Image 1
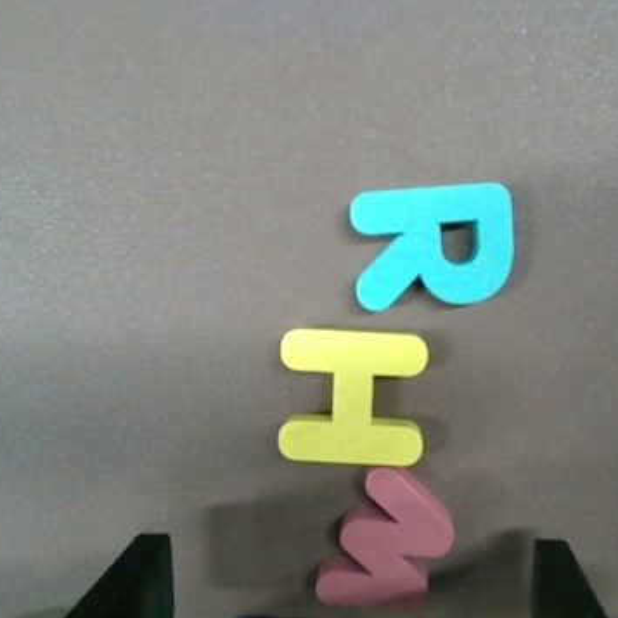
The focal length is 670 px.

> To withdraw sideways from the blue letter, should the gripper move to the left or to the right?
left
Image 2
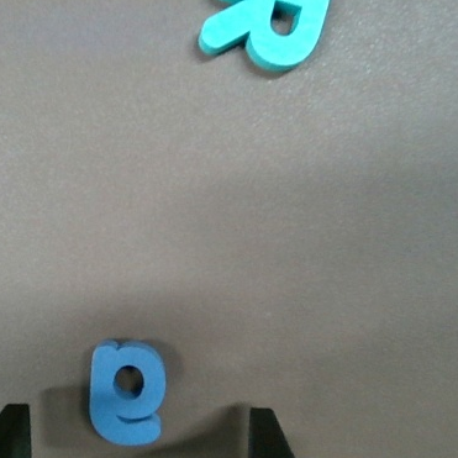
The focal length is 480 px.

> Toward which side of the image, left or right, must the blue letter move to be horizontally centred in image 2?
right
